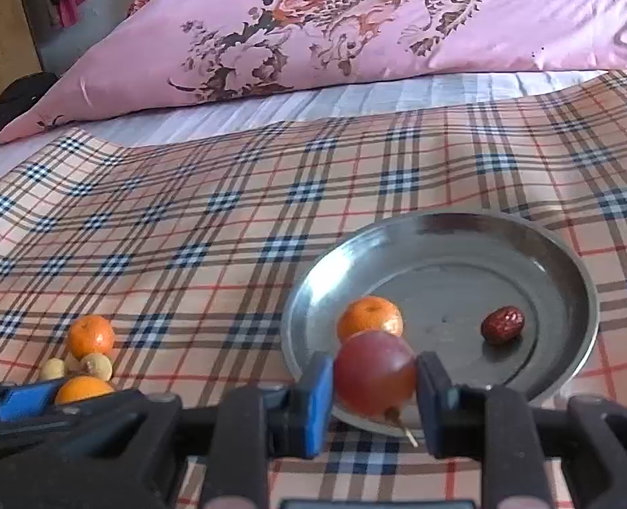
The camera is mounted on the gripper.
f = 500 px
depth check: the spot at <28, 341> beyond the spot at <529, 107>?
A. Yes
B. No
Answer:
B
The spot at <498, 375> — depth?
A. 277.3 cm
B. 130.6 cm
C. 61.5 cm
D. 29.0 cm
Answer:
D
The spot at <466, 137> is how far from the camera?
A. 90.0 cm
B. 52.1 cm
Answer:
B
Of the spot at <375, 136> and the spot at <405, 334>, is the latter farther from the camera?
A. Yes
B. No
Answer:
B
